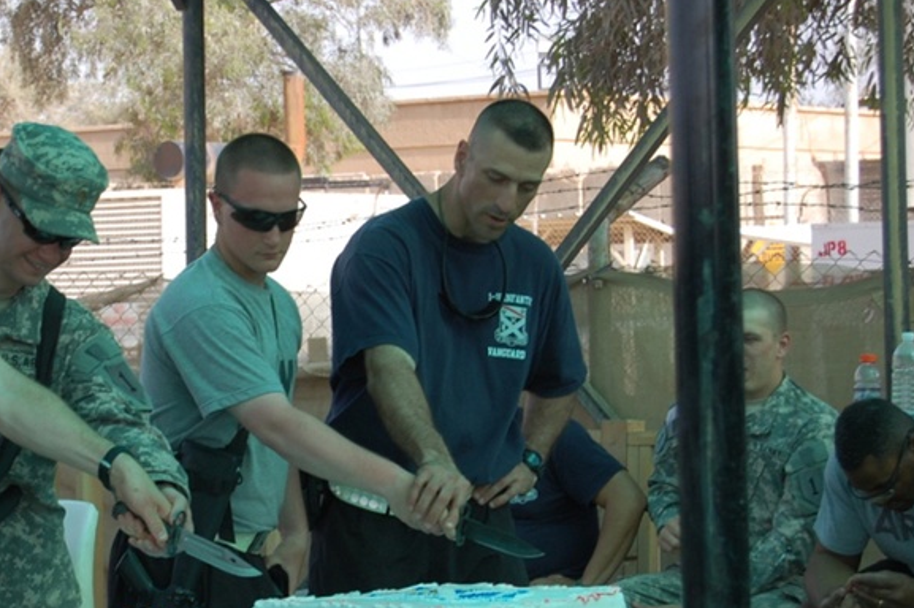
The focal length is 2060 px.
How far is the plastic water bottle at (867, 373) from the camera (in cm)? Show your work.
Opposite edges: (866, 352), (867, 399)
True span ≈ 17.0 cm
Apparent span = √((867 - 866)² + (399 - 352)²) = 47 px
Distance = focal length × true span / apparent span = 2060 × 17.0 / 47 = 745.1 cm
